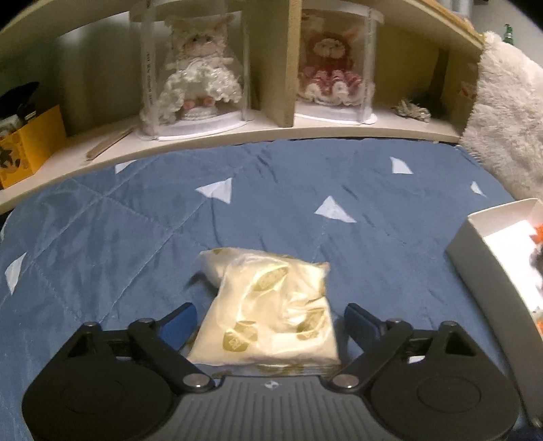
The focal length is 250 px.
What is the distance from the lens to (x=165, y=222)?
0.641ft

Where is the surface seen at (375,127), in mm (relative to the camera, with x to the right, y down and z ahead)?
(181, -207, 377)

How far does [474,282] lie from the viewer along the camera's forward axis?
18.1cm

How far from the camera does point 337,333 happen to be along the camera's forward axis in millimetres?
149

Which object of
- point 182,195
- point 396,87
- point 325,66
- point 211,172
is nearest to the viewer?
point 182,195

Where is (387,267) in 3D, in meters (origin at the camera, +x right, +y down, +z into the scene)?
(0.096, 0.017, 0.193)

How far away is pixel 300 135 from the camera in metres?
0.341

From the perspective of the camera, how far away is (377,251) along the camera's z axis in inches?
7.98

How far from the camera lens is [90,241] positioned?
0.568 feet

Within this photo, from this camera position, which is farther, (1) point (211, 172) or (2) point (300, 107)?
(2) point (300, 107)

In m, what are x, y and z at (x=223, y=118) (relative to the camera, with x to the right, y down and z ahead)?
(-0.067, -0.182, 0.320)

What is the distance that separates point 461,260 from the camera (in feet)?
0.643

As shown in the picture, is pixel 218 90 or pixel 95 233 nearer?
pixel 95 233

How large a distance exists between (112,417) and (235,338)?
76 mm

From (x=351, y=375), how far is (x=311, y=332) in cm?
5.7

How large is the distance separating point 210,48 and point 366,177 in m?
0.274

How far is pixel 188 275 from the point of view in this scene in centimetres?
16.6

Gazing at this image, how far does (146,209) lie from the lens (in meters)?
0.204

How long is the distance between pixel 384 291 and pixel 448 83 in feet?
2.798

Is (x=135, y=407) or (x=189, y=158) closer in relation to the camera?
(x=135, y=407)

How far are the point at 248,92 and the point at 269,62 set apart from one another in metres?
0.058

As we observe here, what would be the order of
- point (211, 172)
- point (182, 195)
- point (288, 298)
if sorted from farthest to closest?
point (211, 172) → point (182, 195) → point (288, 298)

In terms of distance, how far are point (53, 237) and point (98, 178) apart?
3.71 inches
